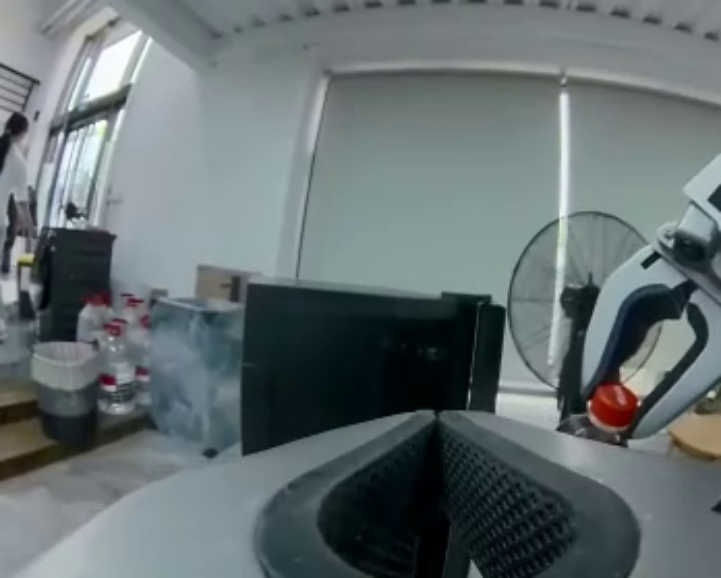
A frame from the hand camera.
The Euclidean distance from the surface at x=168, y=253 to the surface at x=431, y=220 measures 2.13 meters.
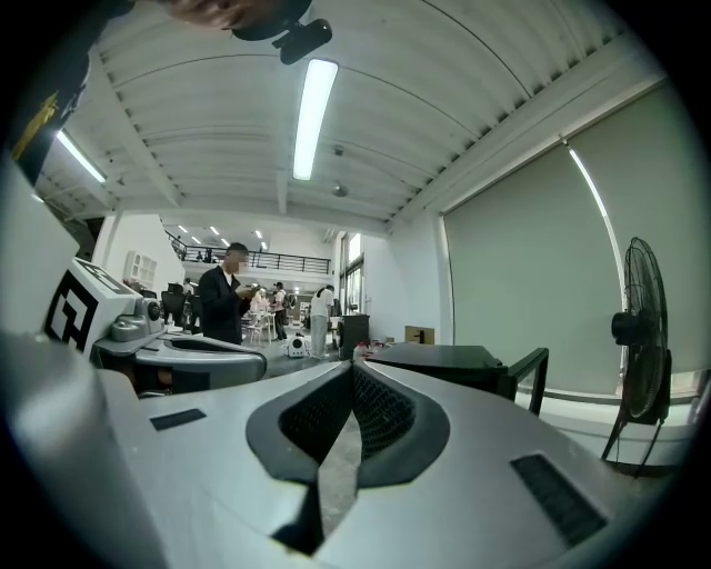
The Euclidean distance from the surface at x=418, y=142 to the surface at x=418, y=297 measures 1.98 meters.
